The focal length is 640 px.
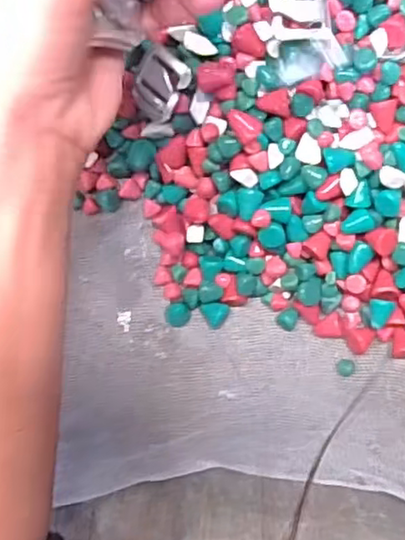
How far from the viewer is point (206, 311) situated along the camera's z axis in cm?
36.1

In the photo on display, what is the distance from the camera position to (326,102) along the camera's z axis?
314mm

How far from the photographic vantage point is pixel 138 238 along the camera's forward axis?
365mm

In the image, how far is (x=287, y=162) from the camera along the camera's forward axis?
31.9cm

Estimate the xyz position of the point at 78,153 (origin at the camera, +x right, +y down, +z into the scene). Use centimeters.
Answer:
(-4.1, -4.1, 22.5)

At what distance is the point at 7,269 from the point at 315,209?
0.16 m

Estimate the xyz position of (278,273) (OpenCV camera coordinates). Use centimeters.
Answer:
(4.2, 0.1, 34.3)

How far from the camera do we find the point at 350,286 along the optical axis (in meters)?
0.34

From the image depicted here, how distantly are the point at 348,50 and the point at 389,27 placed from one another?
0.077ft

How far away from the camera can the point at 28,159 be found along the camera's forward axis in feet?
0.68

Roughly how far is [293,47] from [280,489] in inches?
9.39

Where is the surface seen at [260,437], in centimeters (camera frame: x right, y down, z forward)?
(3.3, 8.6, 34.6)

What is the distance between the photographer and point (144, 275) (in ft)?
1.20

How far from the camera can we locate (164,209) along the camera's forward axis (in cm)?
35.8

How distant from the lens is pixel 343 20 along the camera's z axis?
29.9 centimetres
